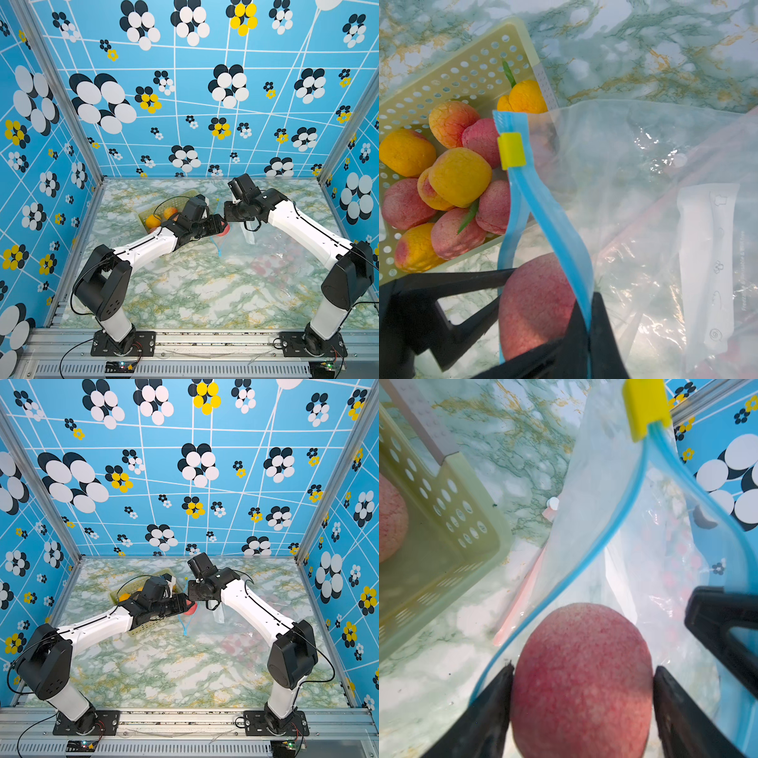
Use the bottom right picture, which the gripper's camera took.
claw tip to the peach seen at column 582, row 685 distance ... 3 cm
